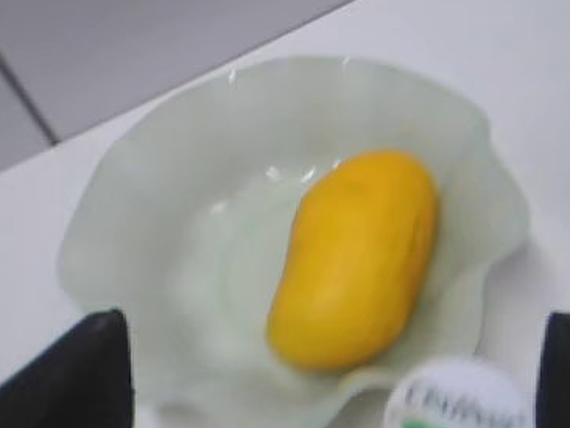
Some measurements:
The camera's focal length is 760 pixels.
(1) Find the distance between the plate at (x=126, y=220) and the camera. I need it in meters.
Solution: 0.383 m
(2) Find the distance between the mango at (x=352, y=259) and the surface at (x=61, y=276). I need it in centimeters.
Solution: 13.2 cm
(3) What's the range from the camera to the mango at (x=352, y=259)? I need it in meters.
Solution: 0.321 m
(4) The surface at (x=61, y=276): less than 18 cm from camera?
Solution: no
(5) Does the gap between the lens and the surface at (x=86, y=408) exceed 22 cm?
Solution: no
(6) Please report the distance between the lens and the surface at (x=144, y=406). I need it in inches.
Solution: 14.3 in
